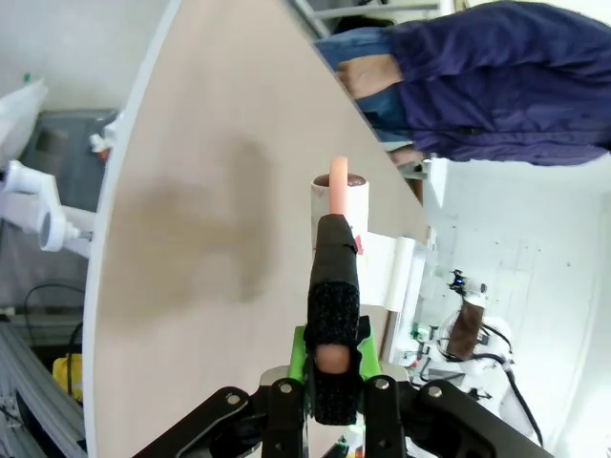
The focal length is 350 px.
distance camera to point (310, 74) = 0.34 m.
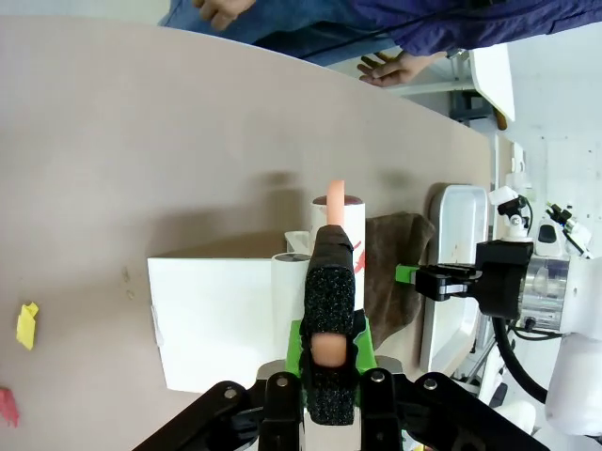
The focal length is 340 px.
distance camera to point (289, 129) = 0.29 m.
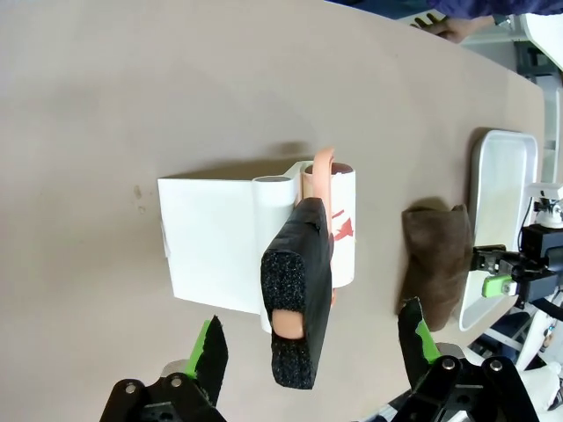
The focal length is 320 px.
distance camera to point (68, 195) = 0.20 m.
